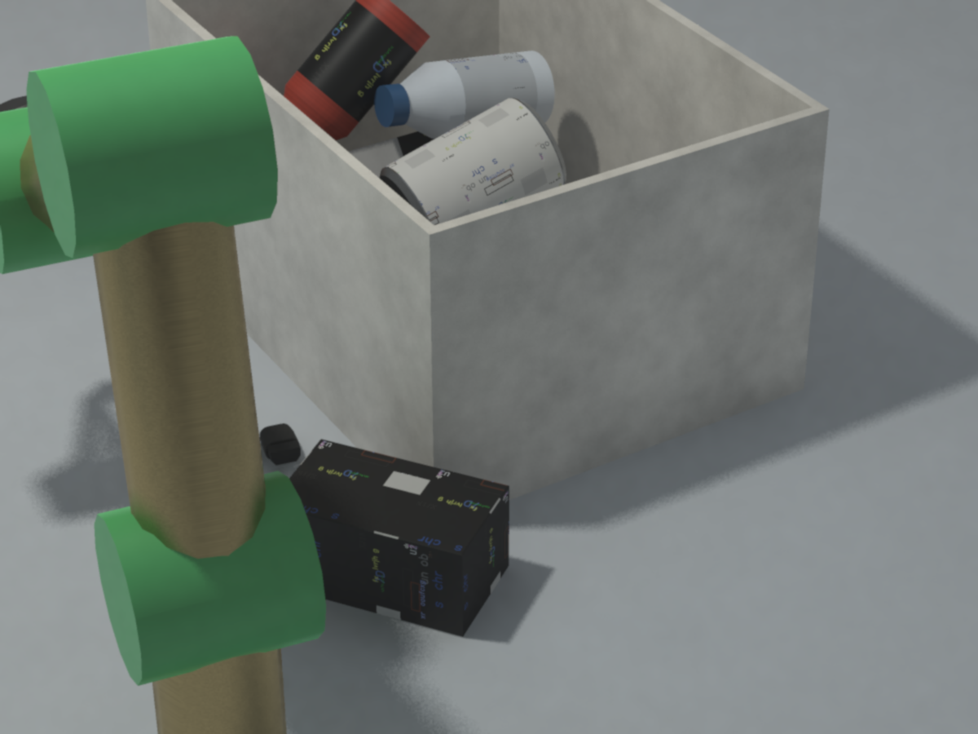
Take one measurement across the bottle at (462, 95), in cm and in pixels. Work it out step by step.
Real size ≈ 13.4 cm
Edges: (375, 108), (552, 82)
Size in the image = √((552 - 375)² + (108 - 82)²) = 179 px
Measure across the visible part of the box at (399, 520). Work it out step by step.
Real size ≈ 9.6 cm
Edges: (376, 612), (414, 462)
Size in the image = √((414 - 376)² + (612 - 462)²) = 155 px
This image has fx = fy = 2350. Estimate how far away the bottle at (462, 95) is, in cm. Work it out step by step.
Depth = focal length × real size / size in the image = 2350 × 13.4 / 179 = 175.9 cm
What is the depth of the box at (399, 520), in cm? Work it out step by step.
Depth = focal length × real size / size in the image = 2350 × 9.6 / 155 = 145.5 cm
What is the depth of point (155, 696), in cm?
119.3
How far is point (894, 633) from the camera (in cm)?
142.6
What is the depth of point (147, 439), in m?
1.096
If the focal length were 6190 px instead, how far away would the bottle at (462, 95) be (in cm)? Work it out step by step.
Depth = focal length × real size / size in the image = 6190 × 13.4 / 179 = 463.4 cm
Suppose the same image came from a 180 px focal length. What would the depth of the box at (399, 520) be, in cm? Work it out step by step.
Depth = focal length × real size / size in the image = 180 × 9.6 / 155 = 11.1 cm
